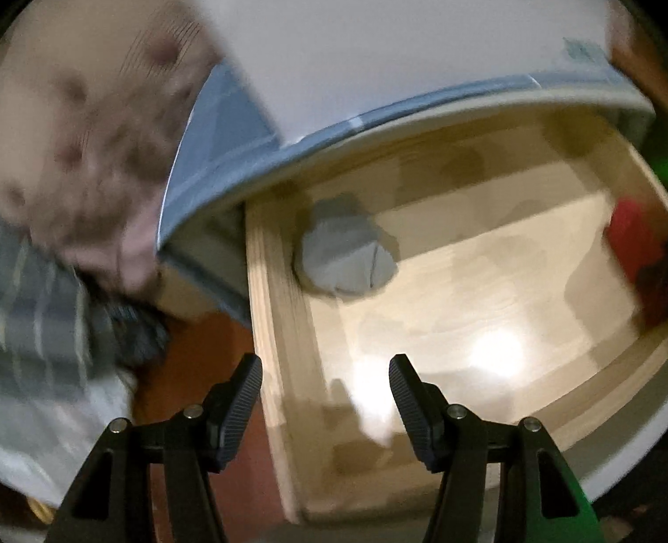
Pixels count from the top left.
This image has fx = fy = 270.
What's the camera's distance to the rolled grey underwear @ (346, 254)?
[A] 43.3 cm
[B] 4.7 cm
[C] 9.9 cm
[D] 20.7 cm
D

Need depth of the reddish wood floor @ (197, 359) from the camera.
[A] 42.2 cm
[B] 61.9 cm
B

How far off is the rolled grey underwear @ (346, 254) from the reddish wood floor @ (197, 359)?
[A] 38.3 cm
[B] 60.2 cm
B

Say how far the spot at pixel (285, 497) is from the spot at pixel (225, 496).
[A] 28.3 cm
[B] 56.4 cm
B

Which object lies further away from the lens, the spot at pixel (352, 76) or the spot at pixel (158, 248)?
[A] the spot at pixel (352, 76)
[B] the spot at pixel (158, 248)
B

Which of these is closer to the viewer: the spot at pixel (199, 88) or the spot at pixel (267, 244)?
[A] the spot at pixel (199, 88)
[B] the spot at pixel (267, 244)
B

